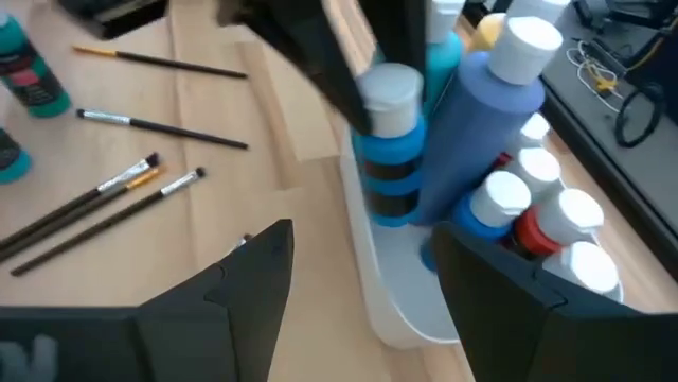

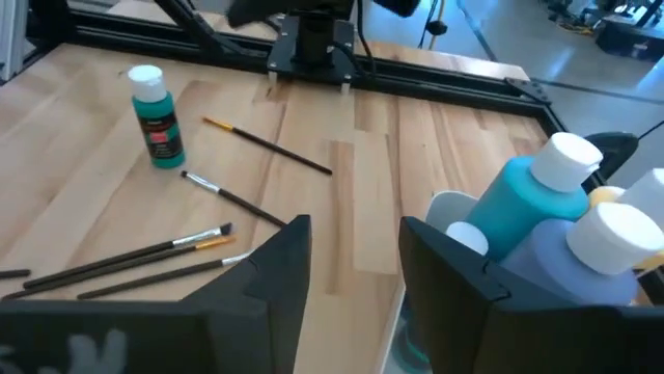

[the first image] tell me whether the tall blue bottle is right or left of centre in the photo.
right
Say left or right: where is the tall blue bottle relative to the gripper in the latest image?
right
